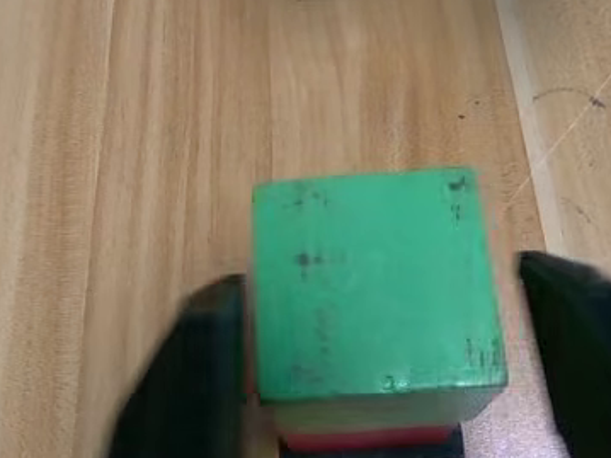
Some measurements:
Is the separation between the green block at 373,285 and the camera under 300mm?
Yes

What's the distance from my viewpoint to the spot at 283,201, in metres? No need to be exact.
0.13m

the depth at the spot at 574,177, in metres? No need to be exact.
0.21m

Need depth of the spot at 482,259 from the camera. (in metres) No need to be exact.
0.12m

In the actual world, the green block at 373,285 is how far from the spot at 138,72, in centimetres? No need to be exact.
16cm

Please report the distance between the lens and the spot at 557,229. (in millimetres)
205mm

